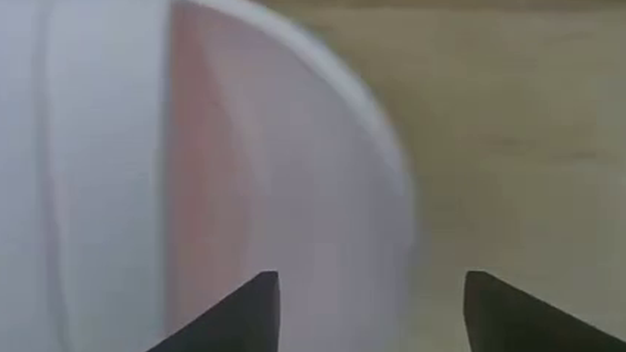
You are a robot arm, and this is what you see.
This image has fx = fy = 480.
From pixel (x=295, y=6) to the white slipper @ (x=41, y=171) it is 7.6cm.
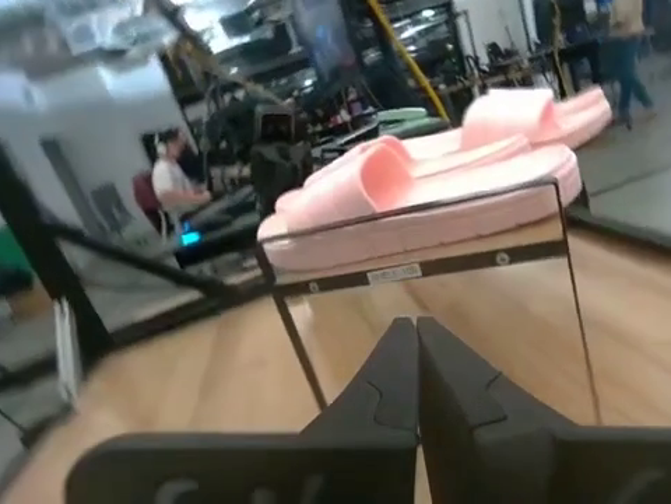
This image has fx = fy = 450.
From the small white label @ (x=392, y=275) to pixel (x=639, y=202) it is 312.8cm.
